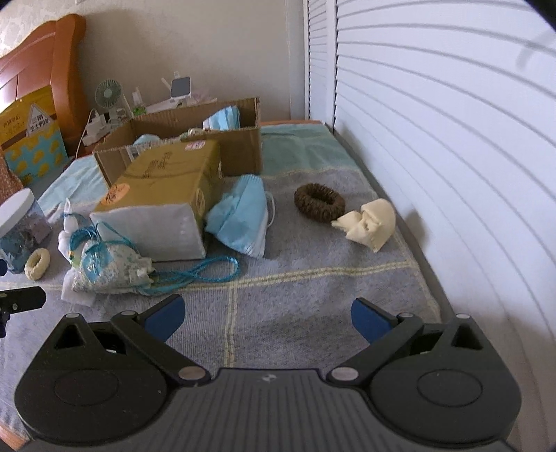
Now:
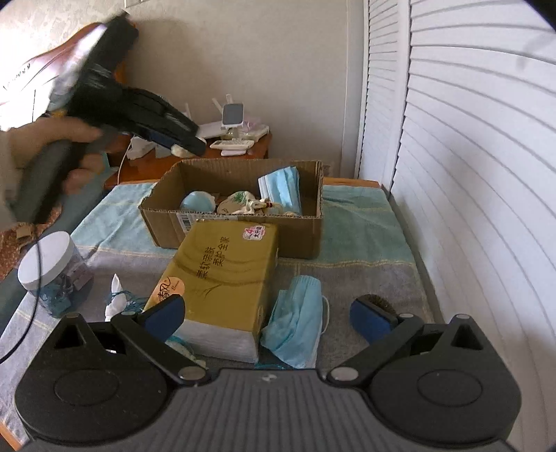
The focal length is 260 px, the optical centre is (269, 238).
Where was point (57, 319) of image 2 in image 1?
[20, 274]
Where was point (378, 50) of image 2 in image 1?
[314, 15]
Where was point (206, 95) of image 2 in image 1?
[155, 76]
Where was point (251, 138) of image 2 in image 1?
hidden
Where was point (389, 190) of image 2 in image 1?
[332, 126]
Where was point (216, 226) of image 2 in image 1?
[161, 148]
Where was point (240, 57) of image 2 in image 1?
[185, 36]
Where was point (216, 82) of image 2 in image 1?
[164, 62]
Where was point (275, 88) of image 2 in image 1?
[220, 61]
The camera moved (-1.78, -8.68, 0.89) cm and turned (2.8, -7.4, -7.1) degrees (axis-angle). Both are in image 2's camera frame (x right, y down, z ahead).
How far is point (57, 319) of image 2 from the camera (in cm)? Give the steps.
Match in image 1: (20, 274)
Lens distortion: too large to triangulate
Depth by eye ≈ 24.0 cm
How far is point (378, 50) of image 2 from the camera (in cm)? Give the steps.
Match in image 1: (314, 15)
Lens distortion: too large to triangulate
Depth by eye ≈ 52.5 cm
